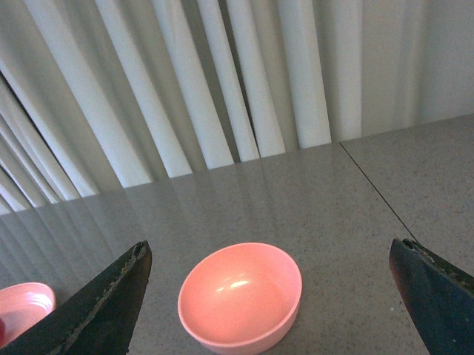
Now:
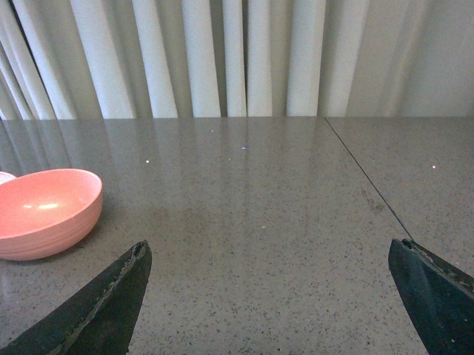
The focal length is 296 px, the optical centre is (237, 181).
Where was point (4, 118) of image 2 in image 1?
[35, 206]
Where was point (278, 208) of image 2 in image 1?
[308, 279]
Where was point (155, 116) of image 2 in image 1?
[170, 176]
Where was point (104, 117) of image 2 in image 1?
[124, 186]
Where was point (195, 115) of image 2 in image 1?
[209, 167]
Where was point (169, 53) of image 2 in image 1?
[171, 114]
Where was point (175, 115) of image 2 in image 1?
[189, 171]
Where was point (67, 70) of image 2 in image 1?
[80, 150]
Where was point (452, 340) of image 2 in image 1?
on the gripper
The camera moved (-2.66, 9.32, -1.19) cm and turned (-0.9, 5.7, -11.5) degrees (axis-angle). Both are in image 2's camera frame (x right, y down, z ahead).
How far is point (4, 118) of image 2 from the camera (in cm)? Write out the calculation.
In image 1: (35, 206)
Lens distortion: small
Corrected for the turn = (35, 206) rotated by (0.9, -5.7, 11.5) degrees = (-12, 156)
Disparity in y = 156 - 118 = 38 px
Pixels from centre = 156 - 181 = -25 px
Depth = (focal length · move down - pixels from centre · move ahead) / disparity = (296 · 9.32 - (-25) · (-1.19)) / 38 = (2758.72 - 29.75) / 38 = 2728.97 / 38 = 71.8 cm
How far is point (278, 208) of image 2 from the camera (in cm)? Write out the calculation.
In image 1: (308, 279)
Lens distortion: small
Corrected for the turn = (308, 279) rotated by (0.9, -5.7, 11.5) degrees = (257, 281)
Disparity in y = 281 - 208 = 73 px
Pixels from centre = 281 - 181 = 100 px
Depth = (focal length · move down - pixels from centre · move ahead) / disparity = (296 · 9.32 - 100 · (-1.19)) / 73 = (2758.72 - (-119)) / 73 = 2877.72 / 73 = 39.4 cm
